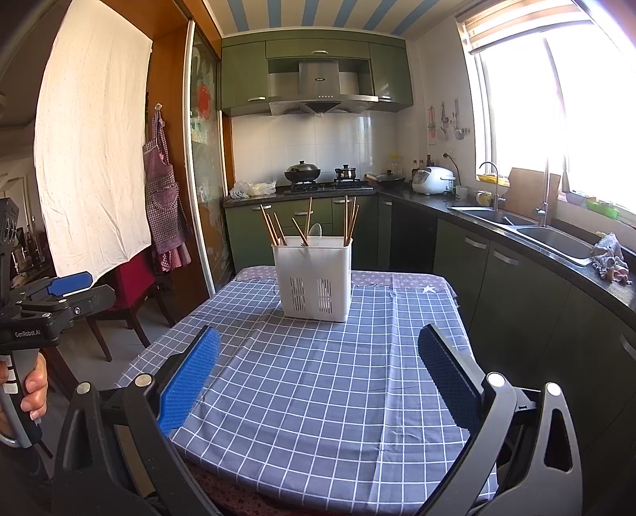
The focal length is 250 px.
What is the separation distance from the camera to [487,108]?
1.168 m

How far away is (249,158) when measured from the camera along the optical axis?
2218mm

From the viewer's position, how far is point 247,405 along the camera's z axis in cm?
29.3

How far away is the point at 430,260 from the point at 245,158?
1932mm

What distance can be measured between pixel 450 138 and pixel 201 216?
1.936 metres

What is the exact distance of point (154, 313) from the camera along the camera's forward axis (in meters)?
1.756

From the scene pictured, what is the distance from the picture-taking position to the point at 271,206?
190.0 cm

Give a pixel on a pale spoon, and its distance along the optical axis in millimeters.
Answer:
(315, 232), 482 millimeters

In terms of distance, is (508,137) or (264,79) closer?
(508,137)

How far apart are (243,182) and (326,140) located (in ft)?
3.079

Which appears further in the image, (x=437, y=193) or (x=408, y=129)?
(x=408, y=129)

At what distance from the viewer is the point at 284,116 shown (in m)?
2.111

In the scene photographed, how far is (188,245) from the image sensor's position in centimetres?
139.1

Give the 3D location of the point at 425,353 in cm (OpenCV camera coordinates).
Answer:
(5.1, 4.2, 9.9)

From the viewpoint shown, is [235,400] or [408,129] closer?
[235,400]

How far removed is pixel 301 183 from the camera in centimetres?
211.1

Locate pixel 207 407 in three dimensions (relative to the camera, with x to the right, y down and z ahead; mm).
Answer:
(-156, 210, 283)

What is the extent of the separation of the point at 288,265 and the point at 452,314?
35.4cm
